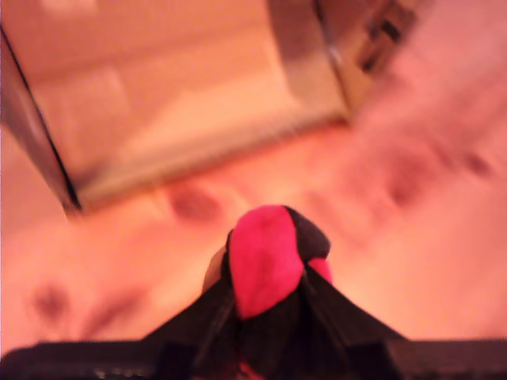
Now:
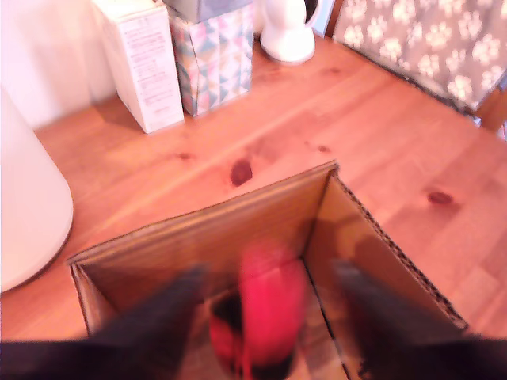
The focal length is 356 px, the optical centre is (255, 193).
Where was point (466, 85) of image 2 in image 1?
out of view
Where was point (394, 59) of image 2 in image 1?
out of view
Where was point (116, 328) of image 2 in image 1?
on the gripper
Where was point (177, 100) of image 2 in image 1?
out of view
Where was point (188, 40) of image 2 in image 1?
out of view
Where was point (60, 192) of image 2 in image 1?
out of view
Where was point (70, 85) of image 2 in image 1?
out of view
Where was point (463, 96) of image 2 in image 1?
out of view
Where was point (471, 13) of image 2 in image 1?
out of view
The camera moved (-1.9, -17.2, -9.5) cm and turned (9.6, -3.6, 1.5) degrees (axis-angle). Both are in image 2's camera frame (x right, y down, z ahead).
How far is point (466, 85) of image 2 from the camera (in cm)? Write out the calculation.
Match in image 1: out of view, so can't triangulate
Depth ≈ 48.9 cm
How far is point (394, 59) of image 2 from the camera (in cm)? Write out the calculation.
Match in image 1: out of view, so can't triangulate
Depth ≈ 54.0 cm
